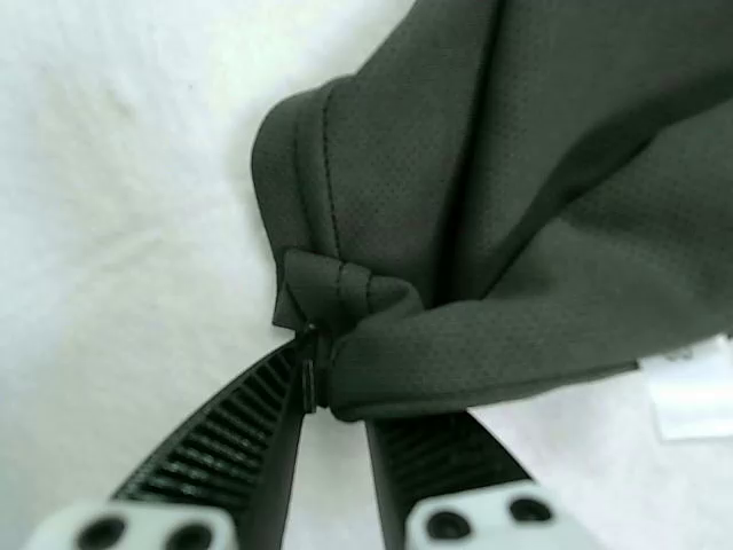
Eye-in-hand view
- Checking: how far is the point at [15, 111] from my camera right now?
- About 14.1 centimetres
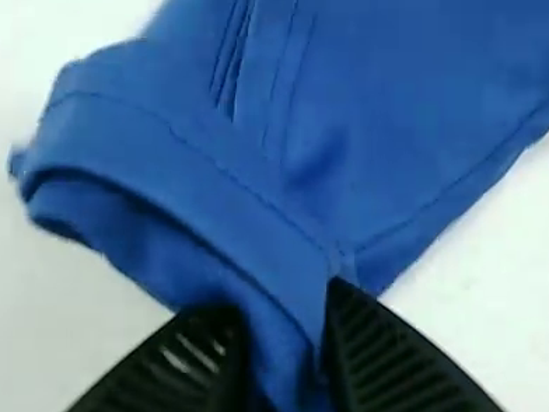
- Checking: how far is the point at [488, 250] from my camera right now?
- About 21.9 centimetres
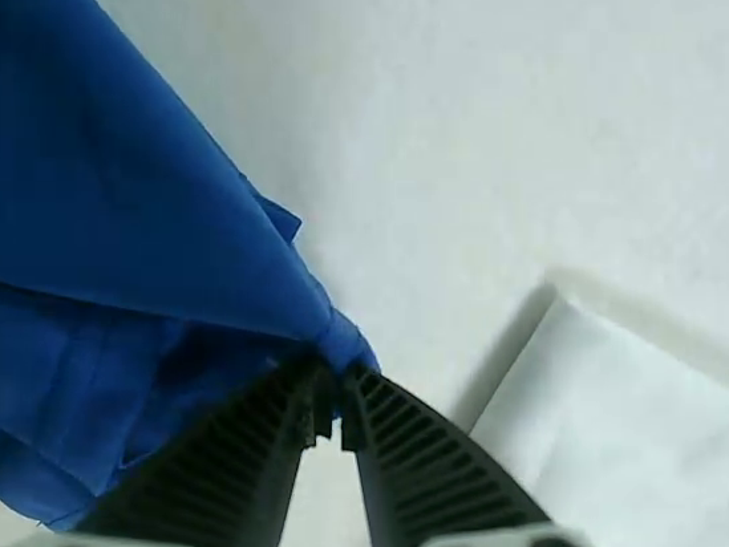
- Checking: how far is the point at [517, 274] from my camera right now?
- About 18.4 centimetres
